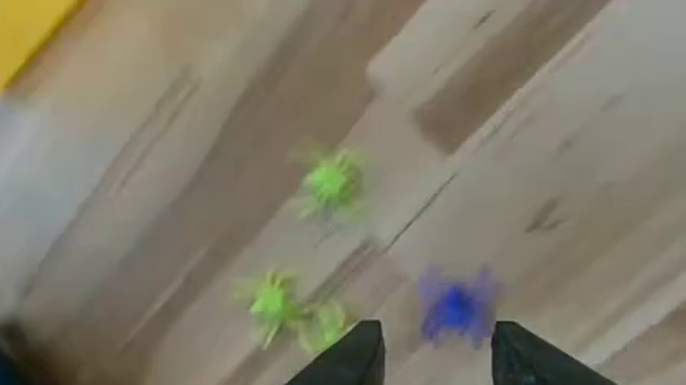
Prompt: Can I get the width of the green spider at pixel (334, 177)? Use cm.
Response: About 2.3 cm across.

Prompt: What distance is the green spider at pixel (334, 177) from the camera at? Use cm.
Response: 19.9 cm from the camera.

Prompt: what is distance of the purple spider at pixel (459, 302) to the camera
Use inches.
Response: Roughly 7.6 in.

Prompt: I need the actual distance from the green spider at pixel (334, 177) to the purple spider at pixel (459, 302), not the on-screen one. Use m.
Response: ~0.065 m

